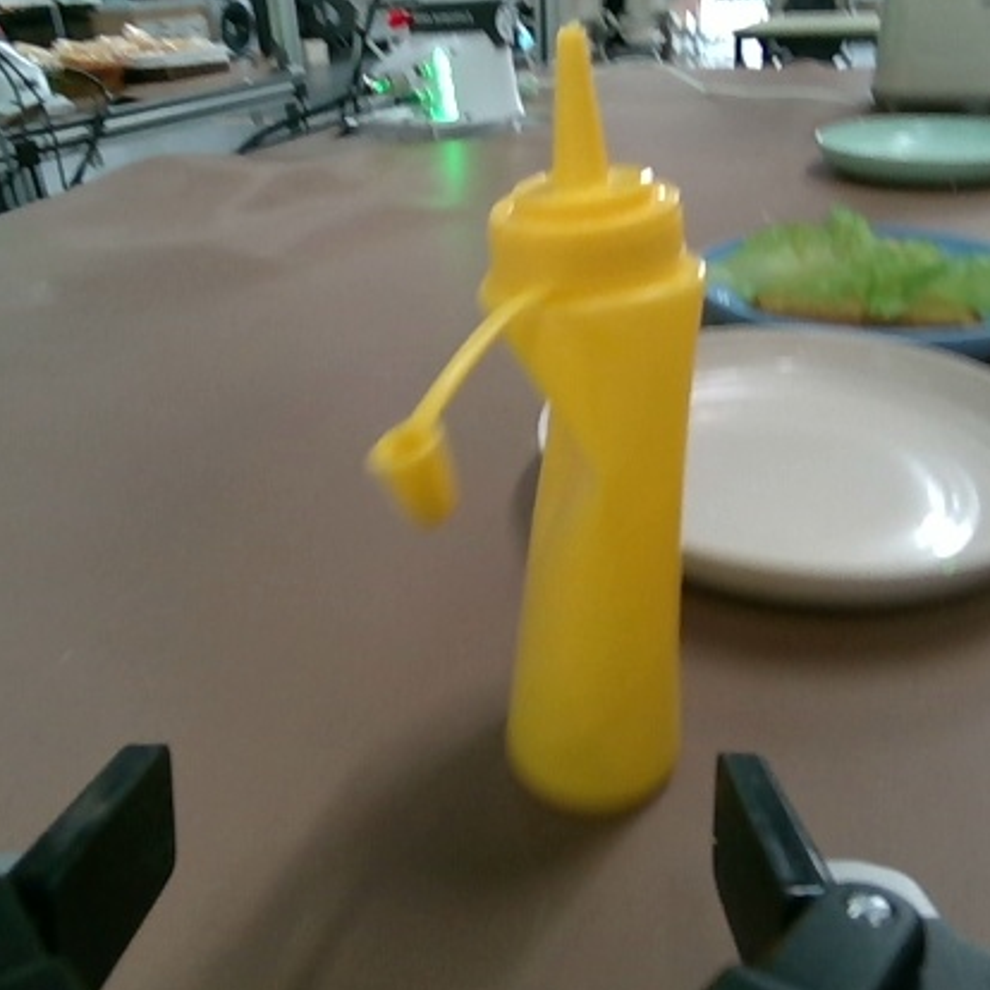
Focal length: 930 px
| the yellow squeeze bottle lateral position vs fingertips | Right by 1.0 in |
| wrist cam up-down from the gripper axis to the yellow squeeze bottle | Up by 3.4 in |
